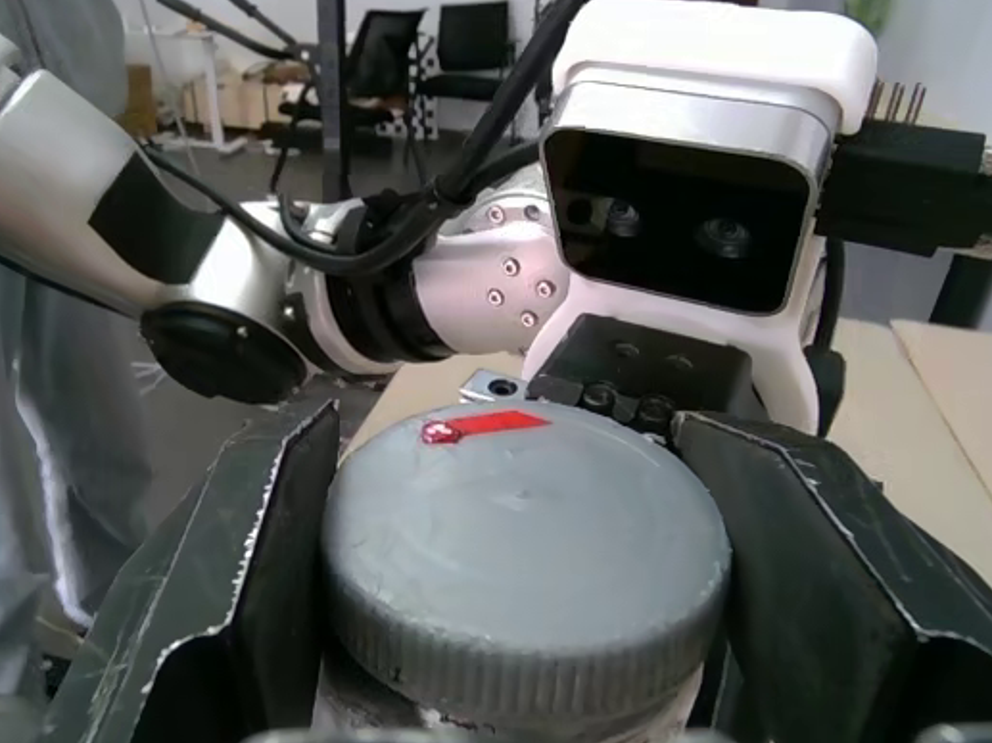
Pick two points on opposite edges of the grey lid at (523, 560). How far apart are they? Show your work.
True size ≈ 4.1 cm
Edge pixels: (325, 560), (728, 560)
Size in pixels = 728 − 325 = 403 px
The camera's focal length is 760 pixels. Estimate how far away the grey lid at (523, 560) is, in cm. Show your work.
Distance from the camera = focal length × true size / size in pixels = 760 × 4.1 / 403 = 7.7 cm
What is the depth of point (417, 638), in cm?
6.9
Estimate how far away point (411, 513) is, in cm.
8.1
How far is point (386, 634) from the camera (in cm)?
7.0
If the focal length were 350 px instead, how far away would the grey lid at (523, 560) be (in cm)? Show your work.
Distance from the camera = focal length × true size / size in pixels = 350 × 4.1 / 403 = 3.6 cm
